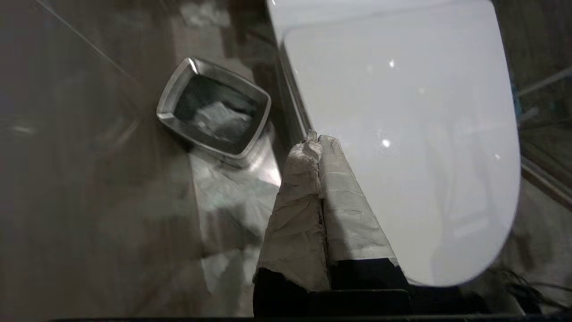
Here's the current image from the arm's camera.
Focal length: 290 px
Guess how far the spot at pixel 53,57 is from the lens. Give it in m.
Looks like 0.337 m.
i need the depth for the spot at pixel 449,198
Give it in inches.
Roughly 20.1 in from the viewpoint.
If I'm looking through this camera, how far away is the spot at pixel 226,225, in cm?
Looks like 89.0 cm.
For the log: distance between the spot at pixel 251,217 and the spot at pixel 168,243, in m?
Around 0.319 m.
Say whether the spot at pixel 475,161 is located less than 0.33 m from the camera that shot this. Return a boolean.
False
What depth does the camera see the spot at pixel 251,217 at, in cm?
Looks like 89.5 cm.
